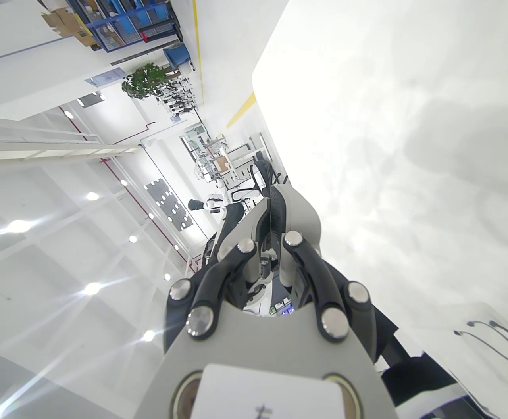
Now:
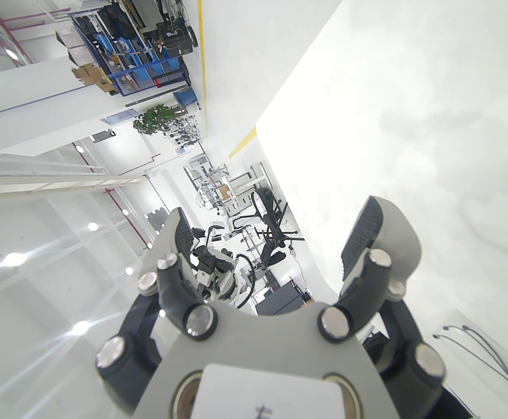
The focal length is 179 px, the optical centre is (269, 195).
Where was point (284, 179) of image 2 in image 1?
[285, 146]
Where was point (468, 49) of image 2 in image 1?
out of view
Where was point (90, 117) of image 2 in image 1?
[74, 77]
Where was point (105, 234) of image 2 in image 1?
[106, 204]
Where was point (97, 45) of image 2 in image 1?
out of view
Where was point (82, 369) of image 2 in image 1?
[96, 324]
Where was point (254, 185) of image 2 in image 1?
[253, 157]
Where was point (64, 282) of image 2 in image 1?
[70, 248]
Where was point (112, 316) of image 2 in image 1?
[122, 279]
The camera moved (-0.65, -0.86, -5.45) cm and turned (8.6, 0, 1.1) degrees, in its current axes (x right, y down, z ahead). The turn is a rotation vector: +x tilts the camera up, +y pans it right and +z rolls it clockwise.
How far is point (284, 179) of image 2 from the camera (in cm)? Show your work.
Match in image 1: (285, 146)
Lens distortion: small
Corrected for the turn = (285, 146) rotated by (-8.6, 0, -1.1) degrees = (284, 174)
Disparity in y = 174 - 179 = -5 px, too small to triangulate
Depth by eye ≈ 49.2 cm
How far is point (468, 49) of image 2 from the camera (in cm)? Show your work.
Match in image 1: out of view, so can't triangulate
Depth by eye ≈ 11.1 cm
